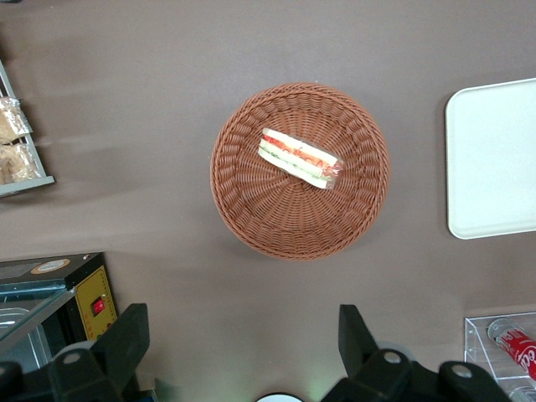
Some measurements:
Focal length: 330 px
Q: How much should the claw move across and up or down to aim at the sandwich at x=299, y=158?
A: right 0.057 m / up 0.067 m
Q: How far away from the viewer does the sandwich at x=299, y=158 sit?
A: roughly 0.480 m
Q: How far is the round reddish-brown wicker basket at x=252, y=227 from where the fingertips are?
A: roughly 0.418 m
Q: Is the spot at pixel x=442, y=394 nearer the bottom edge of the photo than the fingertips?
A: yes
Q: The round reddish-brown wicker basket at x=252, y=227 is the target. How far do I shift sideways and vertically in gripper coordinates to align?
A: left 0.017 m / down 0.056 m
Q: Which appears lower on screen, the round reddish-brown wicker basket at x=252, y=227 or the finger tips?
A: the finger tips
